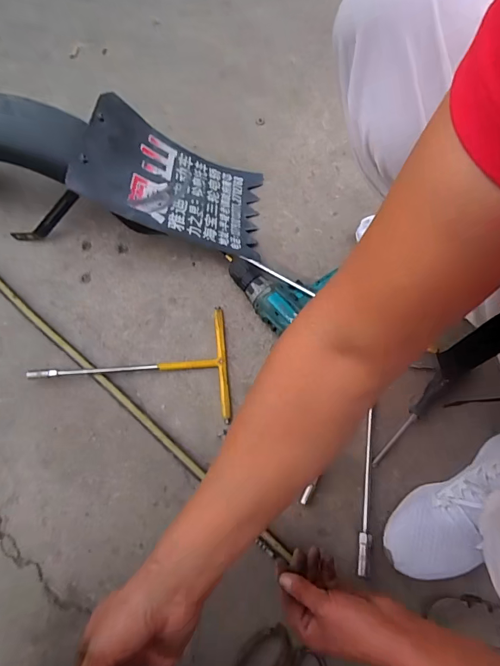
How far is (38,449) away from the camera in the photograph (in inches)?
20.77

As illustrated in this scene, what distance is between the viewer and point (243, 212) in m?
0.663

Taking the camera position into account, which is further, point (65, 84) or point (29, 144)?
point (65, 84)

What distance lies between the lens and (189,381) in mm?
570

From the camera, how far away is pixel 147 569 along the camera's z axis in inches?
11.49

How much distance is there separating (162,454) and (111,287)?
0.926 feet

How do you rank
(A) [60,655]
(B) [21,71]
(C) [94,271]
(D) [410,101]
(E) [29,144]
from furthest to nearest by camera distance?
(B) [21,71], (C) [94,271], (E) [29,144], (A) [60,655], (D) [410,101]

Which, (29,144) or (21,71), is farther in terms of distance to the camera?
(21,71)

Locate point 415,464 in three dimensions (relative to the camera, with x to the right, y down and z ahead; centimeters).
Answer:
(23.8, 18.9, 54.1)

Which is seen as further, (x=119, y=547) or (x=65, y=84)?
(x=65, y=84)

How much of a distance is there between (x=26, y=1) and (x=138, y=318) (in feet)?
2.707

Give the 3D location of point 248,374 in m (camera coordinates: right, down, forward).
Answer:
(-0.003, 0.063, 0.573)

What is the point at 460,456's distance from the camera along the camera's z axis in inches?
21.20

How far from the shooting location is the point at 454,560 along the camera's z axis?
45.7cm

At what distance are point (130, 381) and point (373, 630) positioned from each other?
0.418 meters

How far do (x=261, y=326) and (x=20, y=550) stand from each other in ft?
1.458

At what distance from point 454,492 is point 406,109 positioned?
432mm

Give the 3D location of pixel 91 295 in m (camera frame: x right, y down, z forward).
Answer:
(-0.257, -0.060, 0.610)

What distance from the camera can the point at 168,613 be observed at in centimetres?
28.8

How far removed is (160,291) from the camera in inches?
24.13

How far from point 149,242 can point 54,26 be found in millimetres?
709

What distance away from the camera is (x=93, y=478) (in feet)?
1.709

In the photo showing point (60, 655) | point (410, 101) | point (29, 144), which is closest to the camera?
point (410, 101)
